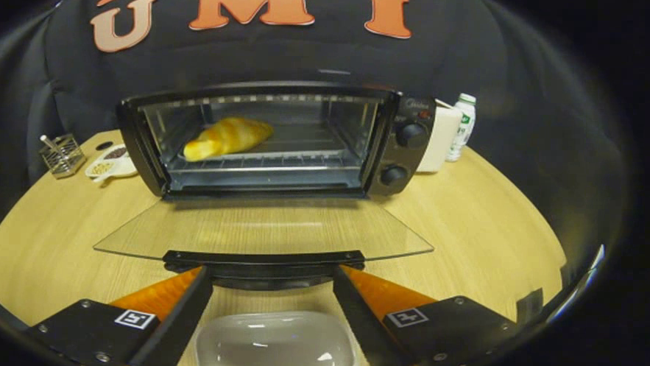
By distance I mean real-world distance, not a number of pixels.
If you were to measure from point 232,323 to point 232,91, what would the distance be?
0.880 feet

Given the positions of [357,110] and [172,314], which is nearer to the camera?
[172,314]

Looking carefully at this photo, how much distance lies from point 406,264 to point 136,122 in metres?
0.38

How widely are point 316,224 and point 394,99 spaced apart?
20.3 centimetres

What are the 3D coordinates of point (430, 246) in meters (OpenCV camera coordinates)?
(0.149, 0.096, 0.301)

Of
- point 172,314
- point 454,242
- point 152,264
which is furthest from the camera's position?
point 454,242

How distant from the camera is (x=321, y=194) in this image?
12.51 inches

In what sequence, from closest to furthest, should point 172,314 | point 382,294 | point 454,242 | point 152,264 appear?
point 172,314, point 382,294, point 152,264, point 454,242

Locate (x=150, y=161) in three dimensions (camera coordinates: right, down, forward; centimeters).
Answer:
(-22.6, -3.5, 25.6)

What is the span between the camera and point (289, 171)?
13.13 inches

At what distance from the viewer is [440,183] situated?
435 millimetres

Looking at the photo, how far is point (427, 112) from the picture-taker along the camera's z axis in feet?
0.85

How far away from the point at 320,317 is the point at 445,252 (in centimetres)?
20.2

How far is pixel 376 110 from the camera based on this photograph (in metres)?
0.26

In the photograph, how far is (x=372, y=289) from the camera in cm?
11.8

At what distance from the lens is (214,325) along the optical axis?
0.557 ft

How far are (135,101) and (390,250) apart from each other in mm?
367

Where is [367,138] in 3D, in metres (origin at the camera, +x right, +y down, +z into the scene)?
(0.053, -0.061, 0.285)

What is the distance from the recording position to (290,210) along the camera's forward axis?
33.3 cm

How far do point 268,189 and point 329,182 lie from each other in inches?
3.31

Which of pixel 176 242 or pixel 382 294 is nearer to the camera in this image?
pixel 382 294

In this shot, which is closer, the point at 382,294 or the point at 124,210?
the point at 382,294

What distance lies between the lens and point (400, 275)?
0.26 m
